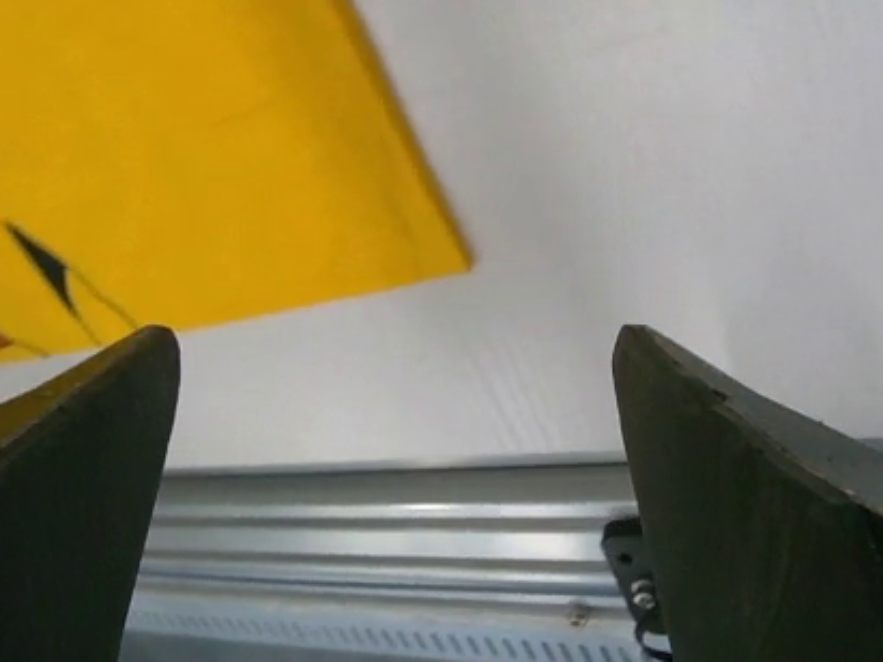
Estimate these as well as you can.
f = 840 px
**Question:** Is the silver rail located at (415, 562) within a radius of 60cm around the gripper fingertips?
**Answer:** yes

